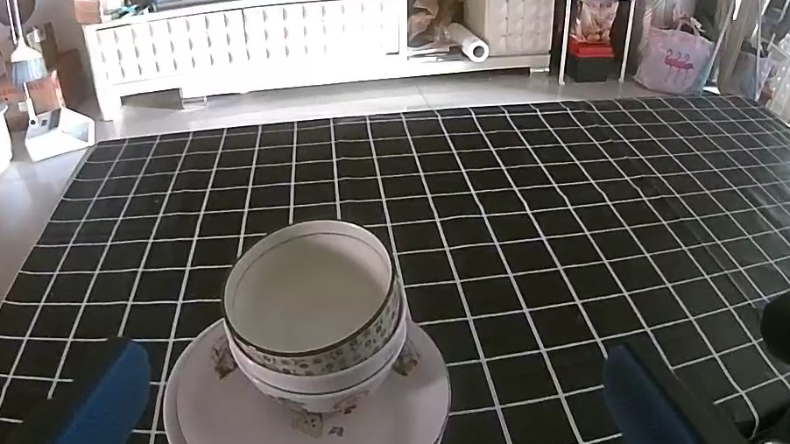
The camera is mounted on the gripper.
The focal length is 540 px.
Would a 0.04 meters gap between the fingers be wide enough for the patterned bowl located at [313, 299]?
no
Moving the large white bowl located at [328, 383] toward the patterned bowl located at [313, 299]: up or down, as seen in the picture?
up
